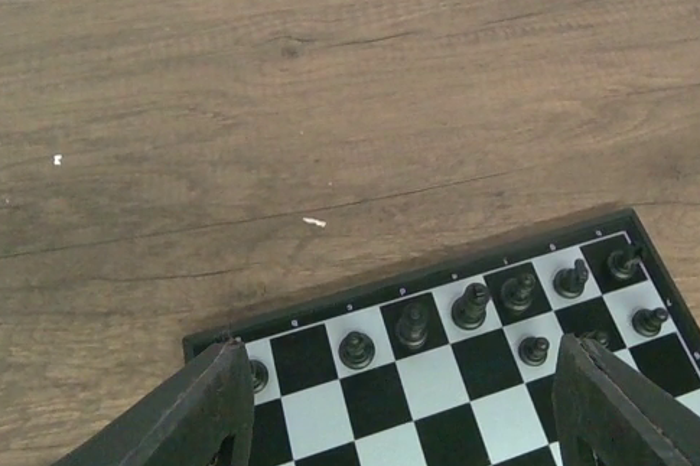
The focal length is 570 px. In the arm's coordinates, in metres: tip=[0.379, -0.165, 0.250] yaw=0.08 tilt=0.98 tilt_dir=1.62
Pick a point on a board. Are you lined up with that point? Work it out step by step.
Board: pixel (442, 424)
Going straight down, the gripper lands at: (388, 464)
Gap right in the picture ≈ 0.029 m
Gap up in the picture ≈ 0.018 m
Picture right, in the arm's axes = (cos(yaw), sin(yaw)) = (cos(0.08), sin(0.08)) = (0.997, 0.080)
Picture up, in the arm's axes = (-sin(yaw), cos(yaw)) = (-0.080, 0.997)
Move = gap right × picture right + gap up × picture up = 0.029 × (0.997, 0.080) + 0.018 × (-0.080, 0.997) = (0.027, 0.020) m
New position = tip + move = (0.379, -0.165) + (0.027, 0.020) = (0.406, -0.145) m
Length of the move = √(0.027² + 0.020²) = 0.034 m
Lined up (within 0.02 m)? 0.034 ≥ 0.02, so no
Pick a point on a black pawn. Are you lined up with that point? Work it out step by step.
Black pawn: pixel (468, 312)
Going straight down, the gripper lands at: (388, 464)
Gap right in the picture ≈ 0.043 m
Gap up in the picture ≈ 0.072 m
Picture right, in the arm's axes = (cos(yaw), sin(yaw)) = (cos(0.08), sin(0.08)) = (0.997, 0.080)
Picture up, in the arm's axes = (-sin(yaw), cos(yaw)) = (-0.080, 0.997)
Move = gap right × picture right + gap up × picture up = 0.043 × (0.997, 0.080) + 0.072 × (-0.080, 0.997) = (0.037, 0.075) m
New position = tip + move = (0.379, -0.165) + (0.037, 0.075) = (0.416, -0.090) m
Length of the move = √(0.037² + 0.075²) = 0.084 m
Lined up (within 0.02 m)? 0.084 ≥ 0.02, so no
